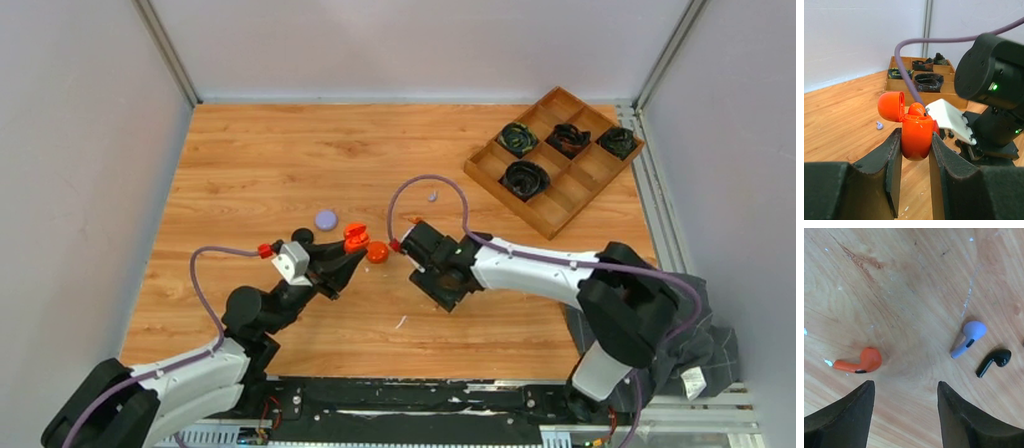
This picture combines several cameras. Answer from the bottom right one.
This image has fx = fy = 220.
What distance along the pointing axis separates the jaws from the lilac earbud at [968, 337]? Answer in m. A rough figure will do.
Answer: 0.03
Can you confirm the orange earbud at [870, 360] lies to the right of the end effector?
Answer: no
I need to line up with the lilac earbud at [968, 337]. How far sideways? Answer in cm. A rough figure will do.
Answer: 4 right
